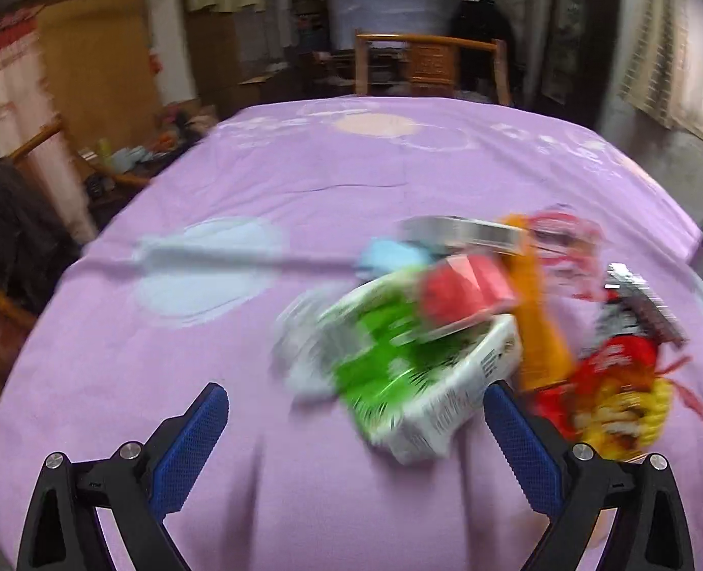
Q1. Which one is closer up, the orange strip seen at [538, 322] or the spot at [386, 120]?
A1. The orange strip seen at [538, 322].

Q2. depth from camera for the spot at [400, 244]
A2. 210 mm.

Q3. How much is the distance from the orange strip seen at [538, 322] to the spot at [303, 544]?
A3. 162 mm.

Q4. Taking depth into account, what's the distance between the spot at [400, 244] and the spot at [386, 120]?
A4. 424 mm.

